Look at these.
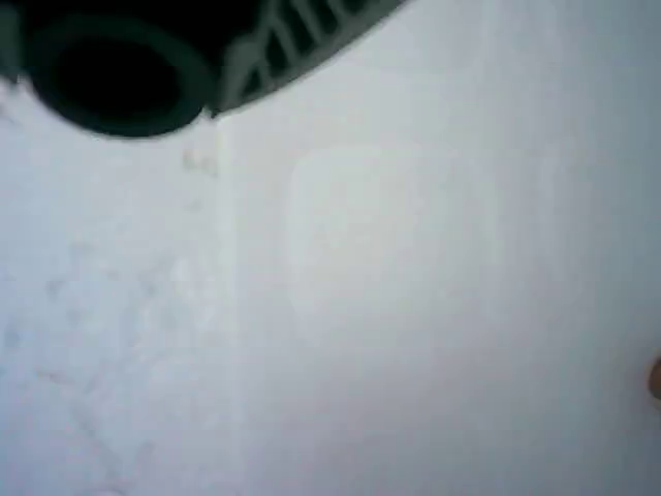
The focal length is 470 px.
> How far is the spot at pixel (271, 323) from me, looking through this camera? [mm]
About 267 mm
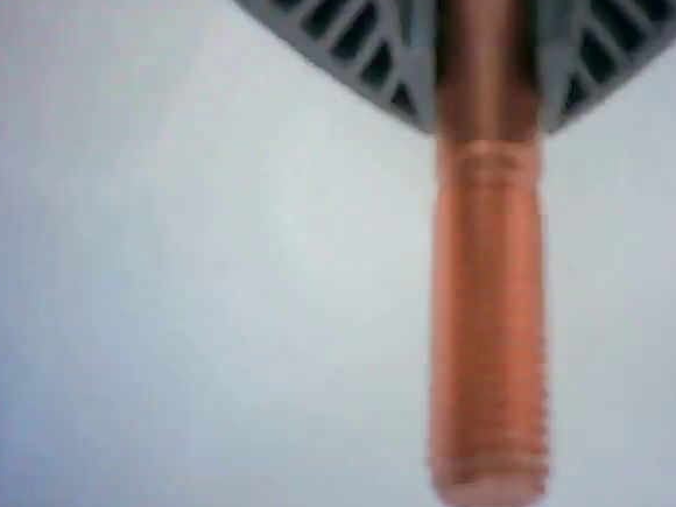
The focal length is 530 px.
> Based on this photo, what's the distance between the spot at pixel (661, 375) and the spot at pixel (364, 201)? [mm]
About 104 mm
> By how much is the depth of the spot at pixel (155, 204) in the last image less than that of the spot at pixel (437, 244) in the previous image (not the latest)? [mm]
86 mm
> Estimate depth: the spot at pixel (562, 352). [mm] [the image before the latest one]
About 272 mm
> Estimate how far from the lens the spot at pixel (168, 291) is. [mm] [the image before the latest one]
About 264 mm
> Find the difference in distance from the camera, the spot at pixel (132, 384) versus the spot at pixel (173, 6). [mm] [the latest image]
About 51 mm
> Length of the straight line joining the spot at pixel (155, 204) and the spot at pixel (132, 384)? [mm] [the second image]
About 75 mm
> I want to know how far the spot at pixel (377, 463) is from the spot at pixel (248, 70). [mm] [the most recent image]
About 143 mm
